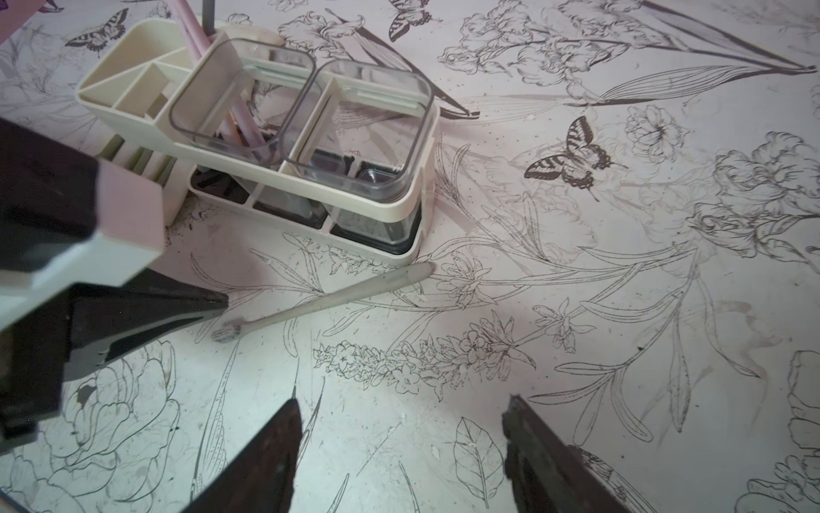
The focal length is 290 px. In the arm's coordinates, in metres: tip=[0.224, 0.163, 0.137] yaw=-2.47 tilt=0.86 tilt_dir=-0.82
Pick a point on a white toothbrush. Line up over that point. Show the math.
White toothbrush: pixel (397, 278)
Where the gripper would land: (420, 397)
Error right in the picture ≈ -0.018 m
Error up in the picture ≈ 0.085 m
Picture right, in the arm's axes = (cos(yaw), sin(yaw)) = (cos(-2.47), sin(-2.47)) = (-0.783, -0.622)
Picture up, in the arm's axes = (-sin(yaw), cos(yaw)) = (0.622, -0.783)
Move = error right * picture right + error up * picture up = -0.018 * (-0.783, -0.622) + 0.085 * (0.622, -0.783) = (0.067, -0.055) m
Goal = tip + move = (0.224, 0.163) + (0.067, -0.055) = (0.291, 0.108) m
Length of the move = sqrt(0.067^2 + (-0.055)^2) = 0.087 m
Already lined up (within 0.02 m)? 0.087 >= 0.02, so no
